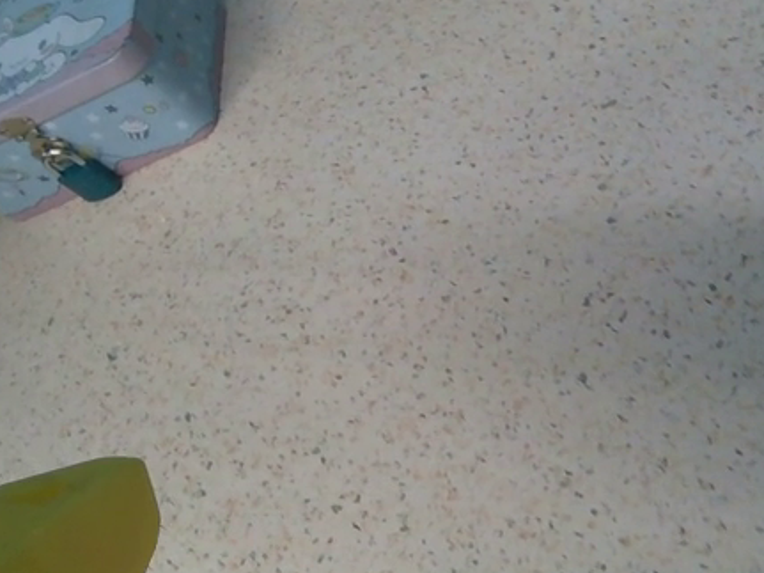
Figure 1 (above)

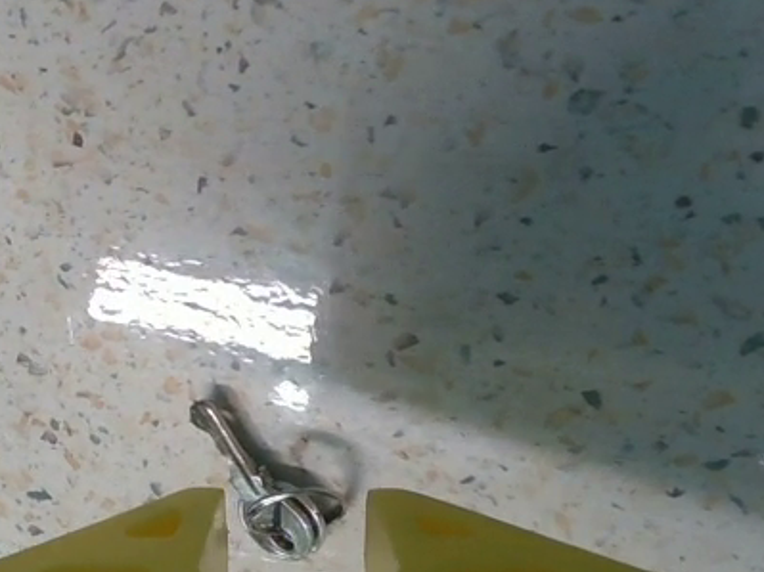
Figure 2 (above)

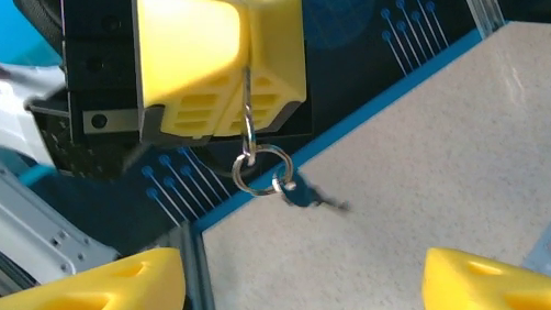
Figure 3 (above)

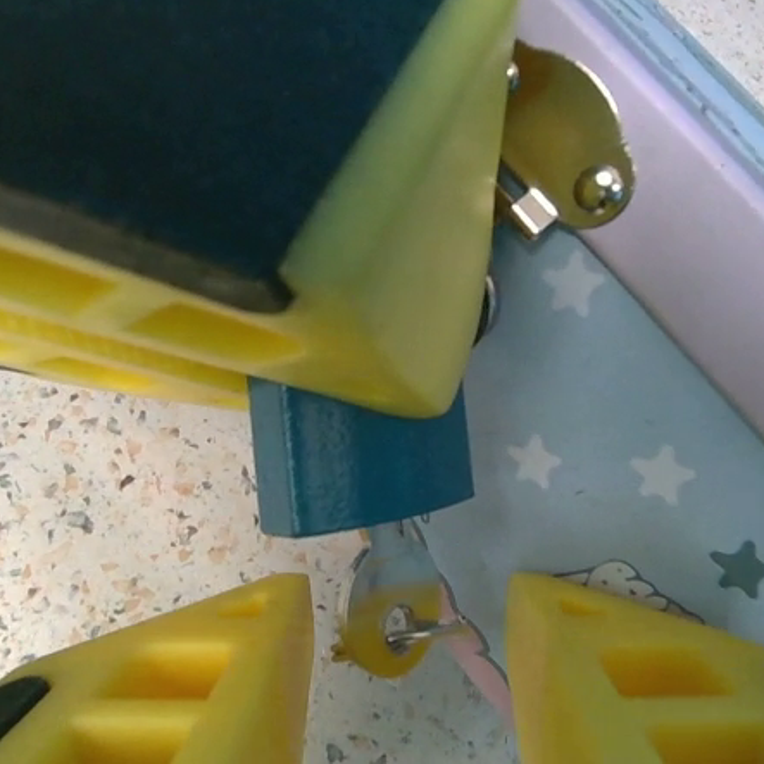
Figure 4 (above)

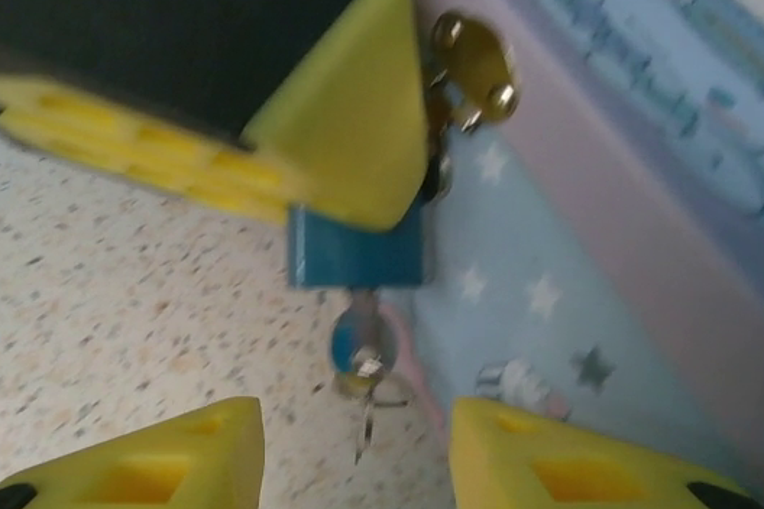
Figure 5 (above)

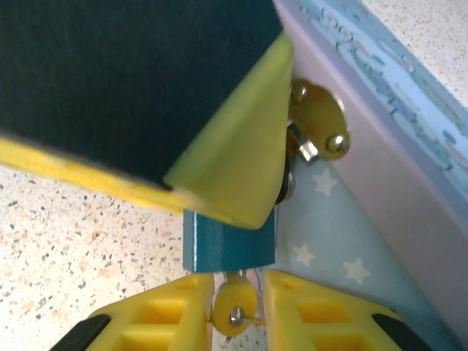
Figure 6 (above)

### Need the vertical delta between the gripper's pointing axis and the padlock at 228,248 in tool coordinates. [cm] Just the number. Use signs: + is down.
-2.9

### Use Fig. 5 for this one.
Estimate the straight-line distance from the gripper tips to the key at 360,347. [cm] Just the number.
1.3

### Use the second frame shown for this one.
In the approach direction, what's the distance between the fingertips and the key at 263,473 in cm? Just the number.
2.5

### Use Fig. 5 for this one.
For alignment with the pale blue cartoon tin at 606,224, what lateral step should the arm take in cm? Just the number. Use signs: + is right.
3.6

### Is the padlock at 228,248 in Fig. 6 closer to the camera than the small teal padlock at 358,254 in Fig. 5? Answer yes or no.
Yes

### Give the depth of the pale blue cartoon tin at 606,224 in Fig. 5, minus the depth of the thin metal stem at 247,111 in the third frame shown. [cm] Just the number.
-4.6

